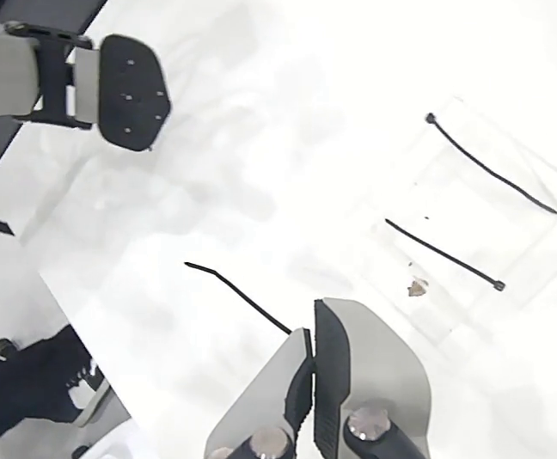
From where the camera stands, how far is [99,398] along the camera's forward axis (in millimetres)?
1013

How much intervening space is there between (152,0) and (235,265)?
0.274 metres

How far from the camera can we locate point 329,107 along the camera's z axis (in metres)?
0.327

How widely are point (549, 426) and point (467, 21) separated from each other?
0.903 ft

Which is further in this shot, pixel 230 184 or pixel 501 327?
pixel 230 184

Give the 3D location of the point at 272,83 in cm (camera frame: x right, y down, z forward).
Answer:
(-0.7, -11.4, 35.5)

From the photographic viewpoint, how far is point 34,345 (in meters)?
0.989

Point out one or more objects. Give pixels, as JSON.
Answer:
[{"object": "clear plastic sheet", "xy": [546, 230]}, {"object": "thin black zip tie", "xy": [253, 304]}]

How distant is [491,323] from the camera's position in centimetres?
24.3

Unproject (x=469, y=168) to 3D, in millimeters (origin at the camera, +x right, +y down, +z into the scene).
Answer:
(125, -41, 272)

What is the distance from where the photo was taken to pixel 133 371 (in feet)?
1.159

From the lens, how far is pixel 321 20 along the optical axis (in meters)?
0.348

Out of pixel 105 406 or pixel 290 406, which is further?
pixel 105 406

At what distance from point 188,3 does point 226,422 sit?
0.412 metres

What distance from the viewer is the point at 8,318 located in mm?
1330

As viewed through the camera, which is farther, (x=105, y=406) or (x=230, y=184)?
(x=105, y=406)

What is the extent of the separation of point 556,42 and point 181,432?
39.0 centimetres

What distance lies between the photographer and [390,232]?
285 mm
